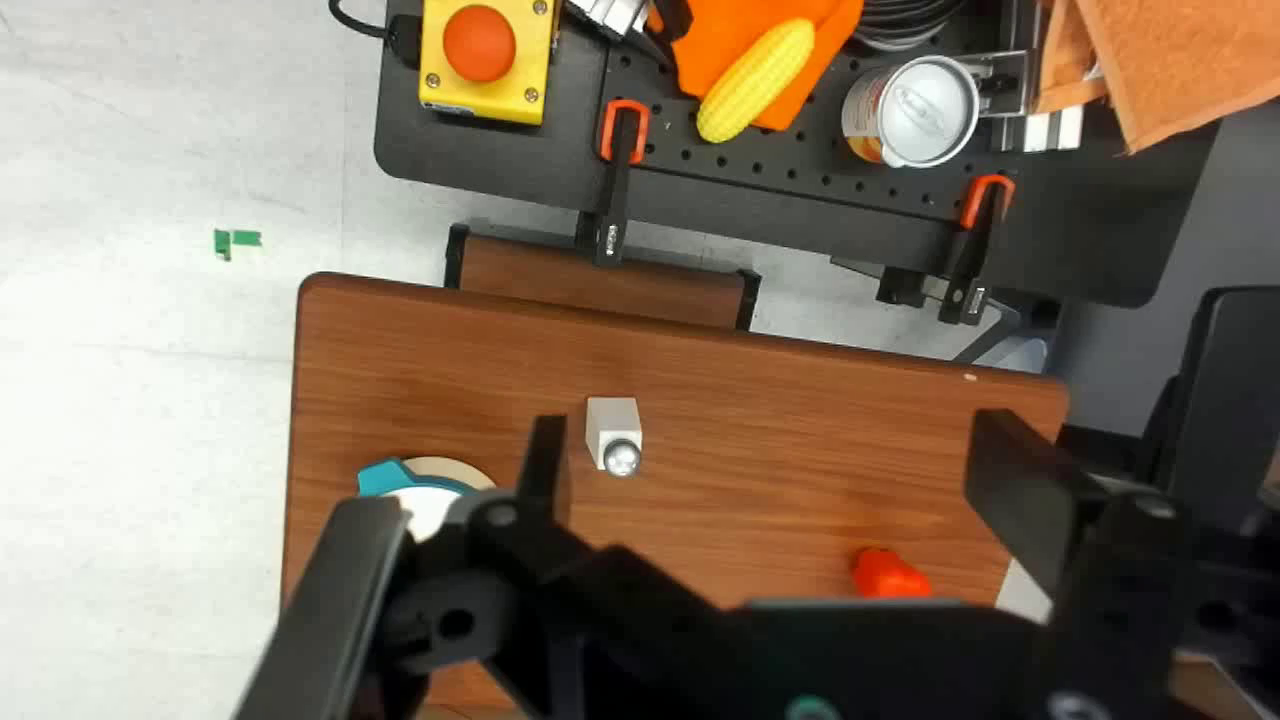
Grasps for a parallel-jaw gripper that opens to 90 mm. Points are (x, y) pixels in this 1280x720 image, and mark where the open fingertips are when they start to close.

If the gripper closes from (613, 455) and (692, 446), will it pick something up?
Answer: No

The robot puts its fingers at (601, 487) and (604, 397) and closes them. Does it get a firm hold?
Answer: Yes

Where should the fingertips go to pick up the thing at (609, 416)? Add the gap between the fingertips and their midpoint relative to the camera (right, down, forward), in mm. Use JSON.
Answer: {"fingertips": [[577, 450], [656, 433]], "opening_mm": 56, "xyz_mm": [-16, 55, 509]}

